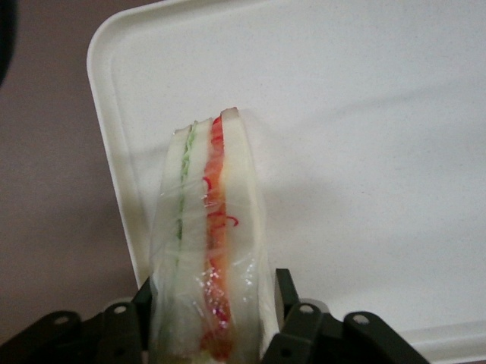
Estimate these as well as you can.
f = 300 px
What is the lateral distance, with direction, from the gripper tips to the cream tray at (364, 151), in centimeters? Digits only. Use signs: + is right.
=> 9.2
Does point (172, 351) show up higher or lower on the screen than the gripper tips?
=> lower
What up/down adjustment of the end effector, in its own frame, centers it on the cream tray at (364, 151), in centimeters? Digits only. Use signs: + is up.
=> 6.9
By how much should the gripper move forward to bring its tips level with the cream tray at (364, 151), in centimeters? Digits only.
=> 4.3
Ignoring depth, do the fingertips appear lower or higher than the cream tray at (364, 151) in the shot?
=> lower
